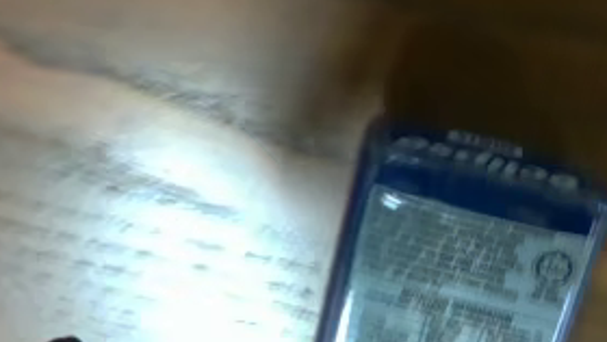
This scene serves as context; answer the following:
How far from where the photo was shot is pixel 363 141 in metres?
0.128

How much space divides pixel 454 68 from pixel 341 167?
0.091ft

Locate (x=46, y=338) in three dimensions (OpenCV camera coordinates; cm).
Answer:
(-5.3, 3.5, 15.6)

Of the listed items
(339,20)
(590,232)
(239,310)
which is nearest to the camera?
(590,232)

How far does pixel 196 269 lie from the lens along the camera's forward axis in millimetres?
143

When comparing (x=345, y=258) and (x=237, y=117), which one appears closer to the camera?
(x=345, y=258)

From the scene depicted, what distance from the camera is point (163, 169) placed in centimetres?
13.7

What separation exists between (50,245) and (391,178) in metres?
0.078

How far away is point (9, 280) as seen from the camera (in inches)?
6.00

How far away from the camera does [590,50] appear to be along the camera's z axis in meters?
0.114

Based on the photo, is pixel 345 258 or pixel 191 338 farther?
pixel 191 338

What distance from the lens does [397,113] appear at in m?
0.124

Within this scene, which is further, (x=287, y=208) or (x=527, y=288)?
(x=287, y=208)

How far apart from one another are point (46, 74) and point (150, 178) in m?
0.027

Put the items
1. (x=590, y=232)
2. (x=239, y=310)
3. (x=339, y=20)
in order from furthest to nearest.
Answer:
1. (x=239, y=310)
2. (x=339, y=20)
3. (x=590, y=232)

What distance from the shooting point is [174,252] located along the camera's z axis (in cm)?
14.3

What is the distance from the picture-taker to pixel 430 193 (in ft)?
0.338

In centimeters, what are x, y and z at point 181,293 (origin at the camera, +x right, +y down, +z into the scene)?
(-2.4, 2.4, 14.5)

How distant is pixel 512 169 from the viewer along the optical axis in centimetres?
10.6

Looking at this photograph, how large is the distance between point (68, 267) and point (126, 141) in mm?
31

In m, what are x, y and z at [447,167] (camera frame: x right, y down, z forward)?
(0.021, -0.001, 0.103)

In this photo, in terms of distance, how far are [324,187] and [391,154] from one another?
0.097 ft

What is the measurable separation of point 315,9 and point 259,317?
62 millimetres
